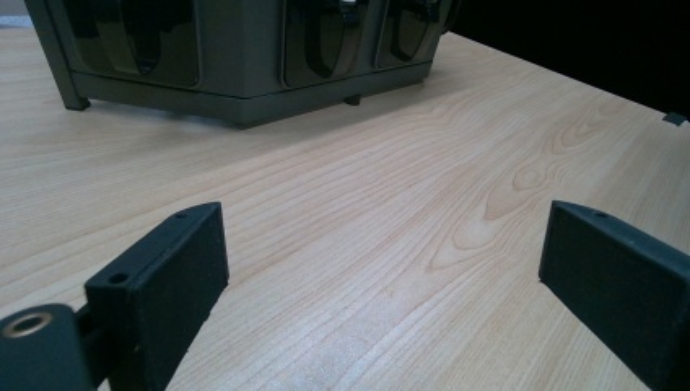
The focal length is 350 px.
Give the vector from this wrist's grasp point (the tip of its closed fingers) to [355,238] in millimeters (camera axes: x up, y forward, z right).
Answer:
(-20, 115, -3)

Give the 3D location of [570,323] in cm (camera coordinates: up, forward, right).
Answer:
(-7.2, 20.0, 12.8)

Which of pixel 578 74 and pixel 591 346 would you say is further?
pixel 578 74

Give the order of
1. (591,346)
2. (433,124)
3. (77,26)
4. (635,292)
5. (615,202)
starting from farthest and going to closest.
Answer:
(433,124) > (615,202) > (77,26) > (591,346) > (635,292)

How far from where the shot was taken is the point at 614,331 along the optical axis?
0.078m

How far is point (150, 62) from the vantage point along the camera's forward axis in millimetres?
260

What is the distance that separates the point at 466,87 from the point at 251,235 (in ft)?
1.292

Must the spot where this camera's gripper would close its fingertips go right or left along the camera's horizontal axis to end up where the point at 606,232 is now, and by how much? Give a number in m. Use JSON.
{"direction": "right", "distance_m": 0.049}

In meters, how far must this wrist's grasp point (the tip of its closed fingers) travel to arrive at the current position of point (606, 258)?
0.060

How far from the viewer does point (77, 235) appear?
0.198 meters

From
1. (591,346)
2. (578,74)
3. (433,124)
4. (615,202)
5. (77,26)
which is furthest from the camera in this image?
(578,74)

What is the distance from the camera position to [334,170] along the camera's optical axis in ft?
0.933

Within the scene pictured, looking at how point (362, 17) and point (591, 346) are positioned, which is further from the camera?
point (362, 17)

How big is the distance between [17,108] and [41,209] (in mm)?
141

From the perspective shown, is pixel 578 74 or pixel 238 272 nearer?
pixel 238 272

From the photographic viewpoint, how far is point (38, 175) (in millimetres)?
231

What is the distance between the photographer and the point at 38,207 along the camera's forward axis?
0.209 meters

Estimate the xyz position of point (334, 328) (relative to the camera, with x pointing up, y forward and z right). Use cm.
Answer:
(-6.6, 17.7, -0.6)

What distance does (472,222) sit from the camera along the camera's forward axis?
0.258m

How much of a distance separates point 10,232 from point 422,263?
23.4cm

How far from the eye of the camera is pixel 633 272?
0.072 m

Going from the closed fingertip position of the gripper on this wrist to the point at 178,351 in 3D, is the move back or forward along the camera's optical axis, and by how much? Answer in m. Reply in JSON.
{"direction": "back", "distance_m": 0.042}

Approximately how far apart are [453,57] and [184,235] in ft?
2.007

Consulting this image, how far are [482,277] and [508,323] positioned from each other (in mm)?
31

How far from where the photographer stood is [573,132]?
1.368 feet

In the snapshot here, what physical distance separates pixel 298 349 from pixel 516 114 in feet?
1.279

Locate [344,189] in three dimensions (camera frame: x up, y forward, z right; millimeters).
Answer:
(5, 267, -1)
